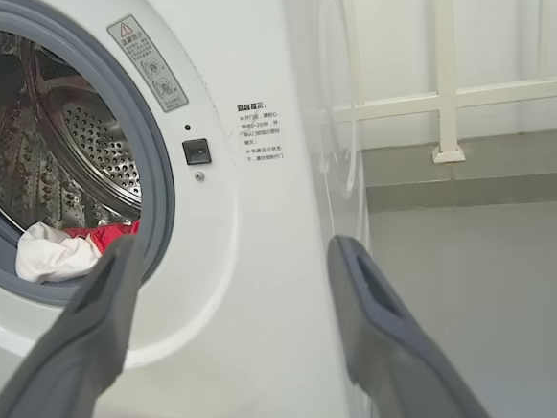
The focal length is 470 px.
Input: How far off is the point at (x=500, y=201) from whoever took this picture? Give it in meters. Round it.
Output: 1.13
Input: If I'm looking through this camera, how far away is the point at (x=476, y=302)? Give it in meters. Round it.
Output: 0.86
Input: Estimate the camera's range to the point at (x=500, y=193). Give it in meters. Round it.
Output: 1.12
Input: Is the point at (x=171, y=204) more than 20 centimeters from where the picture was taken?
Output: Yes.
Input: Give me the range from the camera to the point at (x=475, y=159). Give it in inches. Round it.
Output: 46
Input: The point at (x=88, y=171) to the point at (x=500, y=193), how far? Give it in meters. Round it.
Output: 0.89
